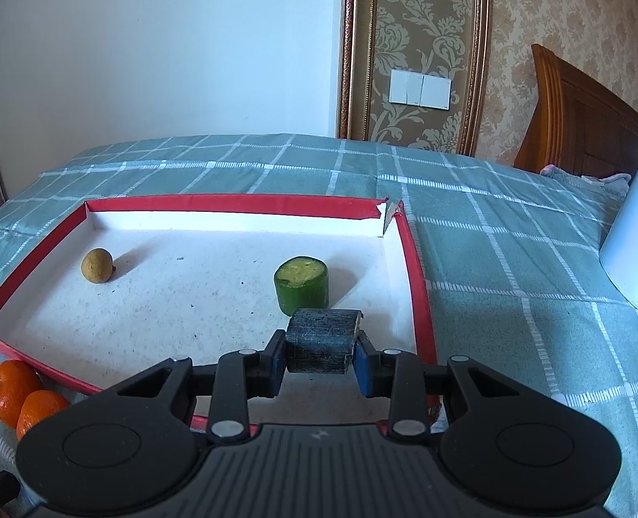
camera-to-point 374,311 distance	20 centimetres.
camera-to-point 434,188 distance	38 centimetres.
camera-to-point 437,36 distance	59 centimetres.
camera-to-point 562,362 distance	16 centimetres.
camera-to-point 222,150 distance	48 centimetres.
